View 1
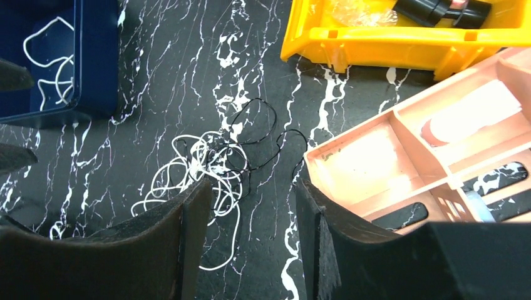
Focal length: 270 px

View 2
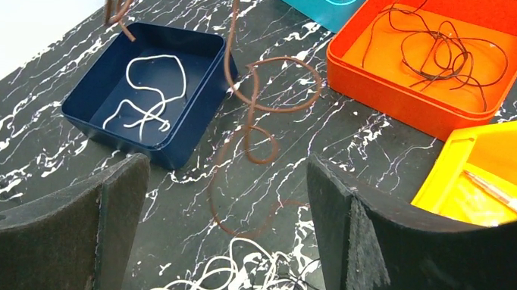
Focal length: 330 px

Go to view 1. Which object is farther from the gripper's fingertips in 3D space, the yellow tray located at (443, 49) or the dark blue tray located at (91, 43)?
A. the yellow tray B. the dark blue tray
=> B. the dark blue tray
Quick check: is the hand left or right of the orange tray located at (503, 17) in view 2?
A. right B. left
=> B. left
